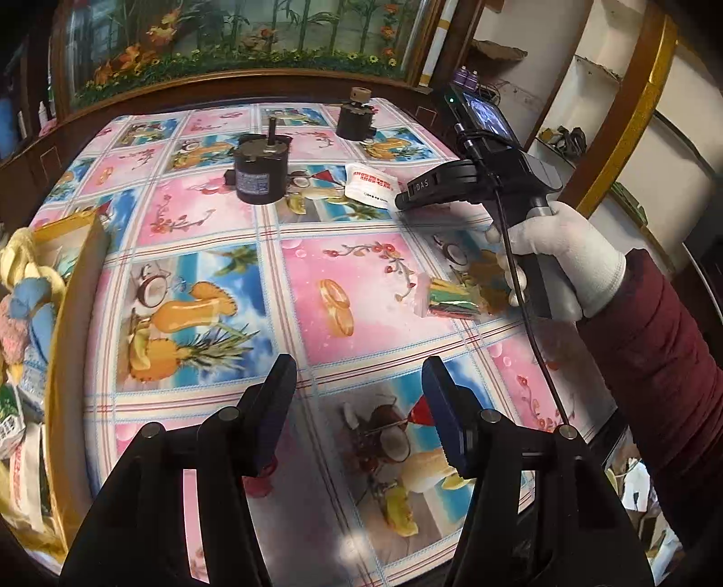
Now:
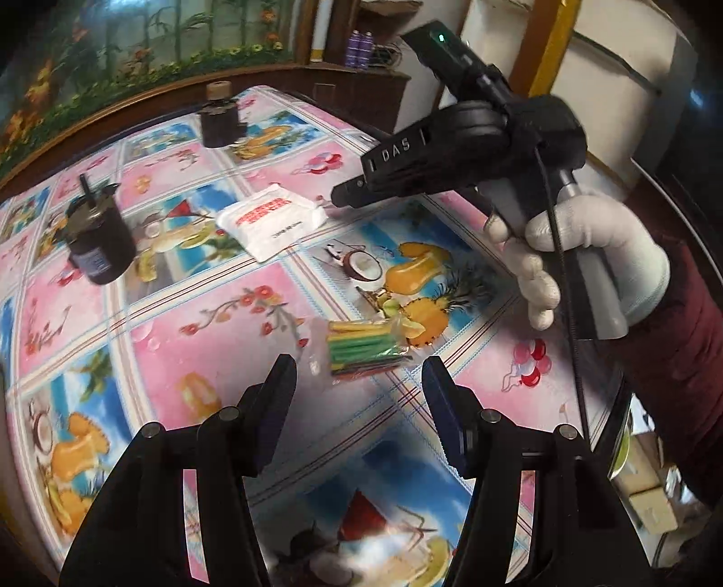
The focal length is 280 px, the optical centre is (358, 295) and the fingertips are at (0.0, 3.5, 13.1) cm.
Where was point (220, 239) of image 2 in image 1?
[358, 206]
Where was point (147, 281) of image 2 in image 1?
[298, 213]
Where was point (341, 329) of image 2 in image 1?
[439, 283]
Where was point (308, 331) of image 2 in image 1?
[416, 280]
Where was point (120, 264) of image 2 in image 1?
[274, 195]
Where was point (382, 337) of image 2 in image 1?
[464, 297]
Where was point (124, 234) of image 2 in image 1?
[283, 175]
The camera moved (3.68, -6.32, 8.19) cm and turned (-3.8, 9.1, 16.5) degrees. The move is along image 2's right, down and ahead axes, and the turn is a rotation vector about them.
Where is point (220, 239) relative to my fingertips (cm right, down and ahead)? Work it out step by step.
Same point in image 1: (358, 206)
Lens distortion: too large to triangulate
Estimated depth ≈ 21.1 cm
Right of the camera ≈ -11.5 cm
Down from the camera ≈ -4.8 cm
From the fingertips = (right, down, depth) − fingertips = (-11.5, -4.8, 21.1) − (0.0, 3.5, 13.1) = (-11.5, -8.3, 8.0) cm
Would closing now pinch that exact spot? no
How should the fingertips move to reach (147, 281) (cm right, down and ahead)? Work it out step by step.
Same point in image 1: (298, 213)
Lens distortion: too large to triangulate
Estimated depth ≈ 17.2 cm
Right of the camera ≈ -16.4 cm
Down from the camera ≈ -1.1 cm
From the fingertips = (right, down, depth) − fingertips = (-16.4, -1.1, 17.2) − (0.0, 3.5, 13.1) = (-16.4, -4.6, 4.1) cm
Would closing now pinch that exact spot? no
